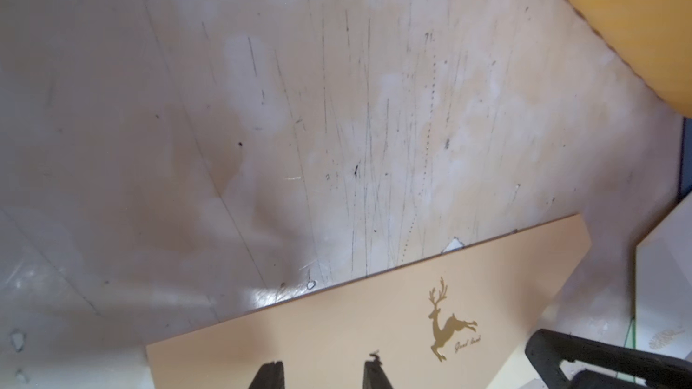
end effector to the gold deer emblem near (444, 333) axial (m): 0.049
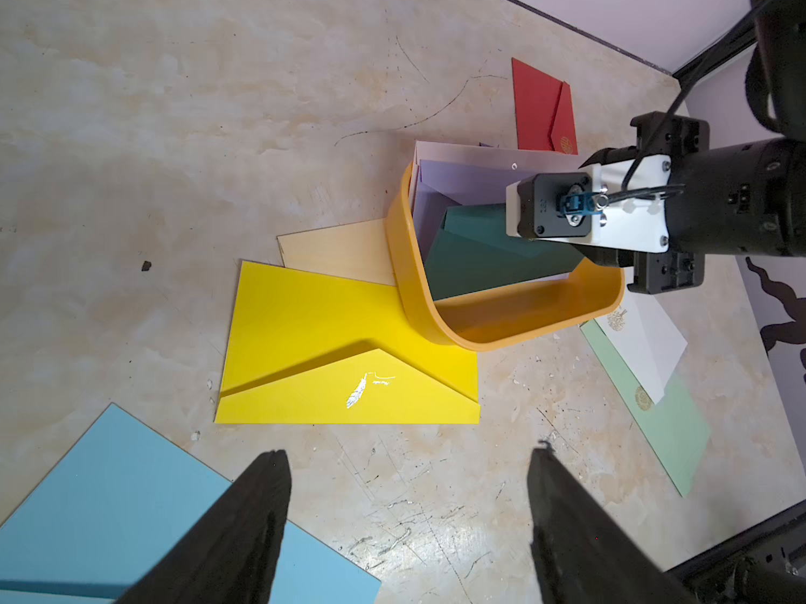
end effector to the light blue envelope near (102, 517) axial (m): 0.066
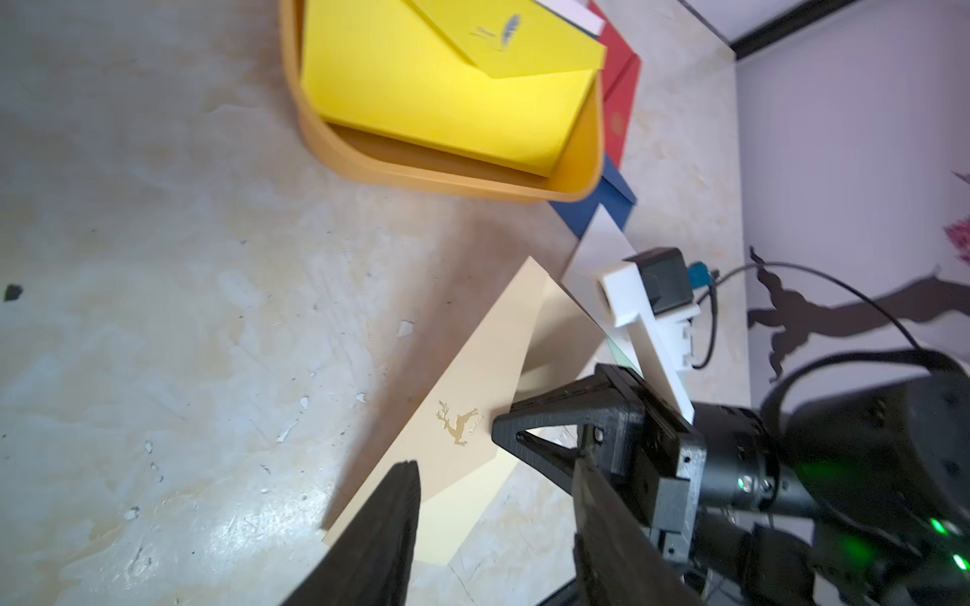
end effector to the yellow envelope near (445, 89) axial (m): 0.211
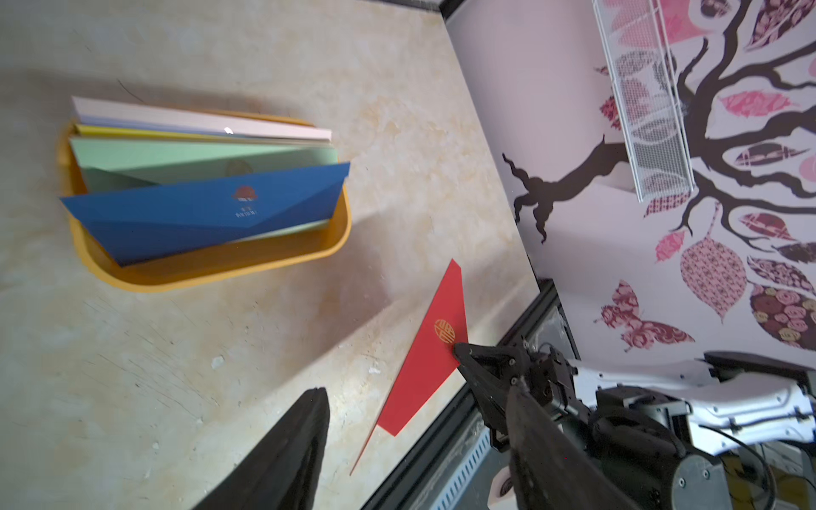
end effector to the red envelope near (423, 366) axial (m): 0.123
